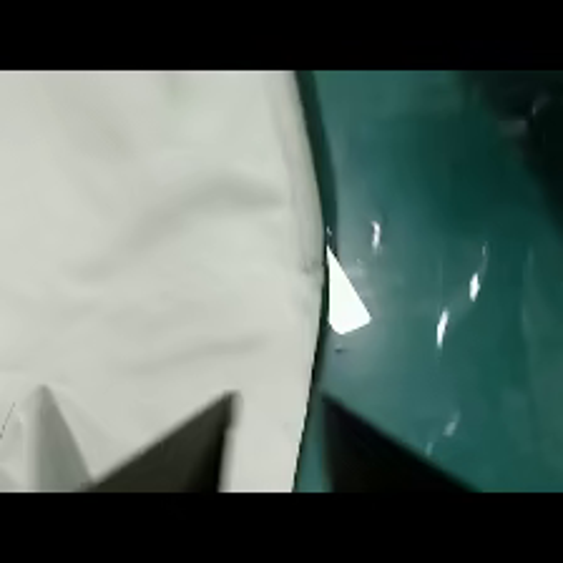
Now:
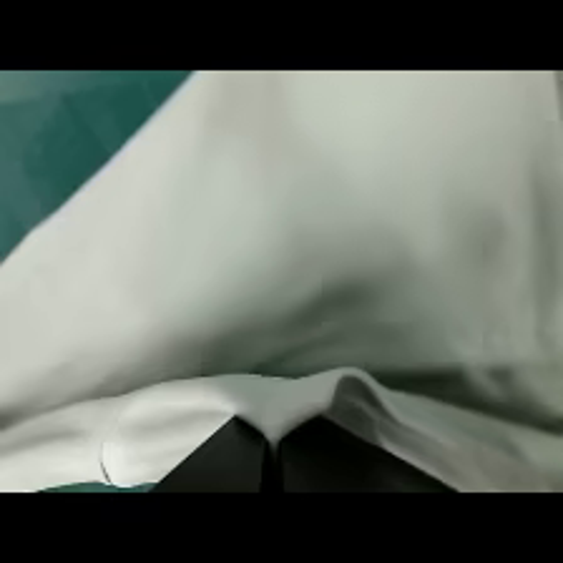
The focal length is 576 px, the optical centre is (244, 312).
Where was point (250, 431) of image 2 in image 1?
on the gripper
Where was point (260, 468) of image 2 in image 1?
on the gripper
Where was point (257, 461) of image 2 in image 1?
on the gripper
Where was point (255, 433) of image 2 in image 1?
on the gripper
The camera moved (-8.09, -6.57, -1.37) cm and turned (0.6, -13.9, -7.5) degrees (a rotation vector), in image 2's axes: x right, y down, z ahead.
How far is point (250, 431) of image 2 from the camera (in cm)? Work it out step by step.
Match in image 1: it moves with the camera, so can't triangulate
Depth by eye ≈ 15.9 cm
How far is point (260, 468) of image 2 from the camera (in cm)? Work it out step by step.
Match in image 1: it moves with the camera, so can't triangulate
Depth by eye ≈ 13.9 cm
